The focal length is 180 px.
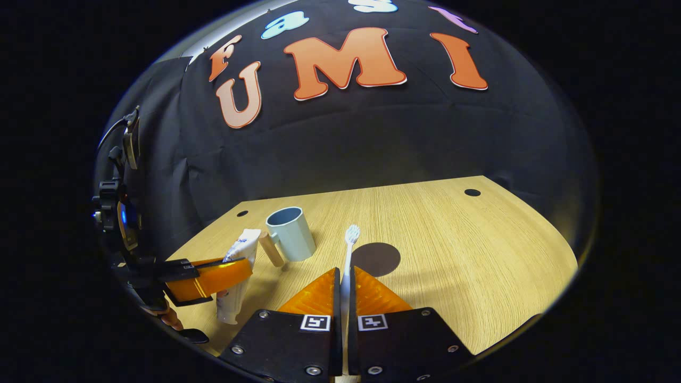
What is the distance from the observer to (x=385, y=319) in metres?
0.06

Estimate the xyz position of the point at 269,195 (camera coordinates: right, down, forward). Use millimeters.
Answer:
(-312, -6, 682)

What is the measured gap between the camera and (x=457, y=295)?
0.15 m

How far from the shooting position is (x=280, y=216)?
30.9 centimetres

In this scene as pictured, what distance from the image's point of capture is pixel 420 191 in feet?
1.50

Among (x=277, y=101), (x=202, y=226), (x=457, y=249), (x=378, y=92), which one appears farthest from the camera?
(x=202, y=226)

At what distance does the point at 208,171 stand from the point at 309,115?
0.66 meters

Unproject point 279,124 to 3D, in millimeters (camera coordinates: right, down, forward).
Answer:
(-220, -284, 513)

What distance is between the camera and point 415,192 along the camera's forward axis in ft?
1.50

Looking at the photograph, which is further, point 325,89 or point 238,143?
point 238,143

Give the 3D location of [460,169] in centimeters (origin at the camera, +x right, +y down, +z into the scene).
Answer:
(39.4, -10.1, 46.0)

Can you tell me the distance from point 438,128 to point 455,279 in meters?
0.45

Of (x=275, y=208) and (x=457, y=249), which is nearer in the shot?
(x=457, y=249)

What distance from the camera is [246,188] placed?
69.5 cm

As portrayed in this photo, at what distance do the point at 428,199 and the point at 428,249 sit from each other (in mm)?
195

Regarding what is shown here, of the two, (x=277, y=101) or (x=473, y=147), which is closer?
(x=473, y=147)

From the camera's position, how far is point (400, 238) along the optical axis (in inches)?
11.82

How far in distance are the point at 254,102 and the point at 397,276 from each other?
726mm

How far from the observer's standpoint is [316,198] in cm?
56.5

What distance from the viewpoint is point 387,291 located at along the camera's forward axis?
3.83 inches

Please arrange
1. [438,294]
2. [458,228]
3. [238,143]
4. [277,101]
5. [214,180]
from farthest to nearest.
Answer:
[214,180], [238,143], [277,101], [458,228], [438,294]

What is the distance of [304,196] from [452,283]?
0.55 metres

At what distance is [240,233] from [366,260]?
0.38m
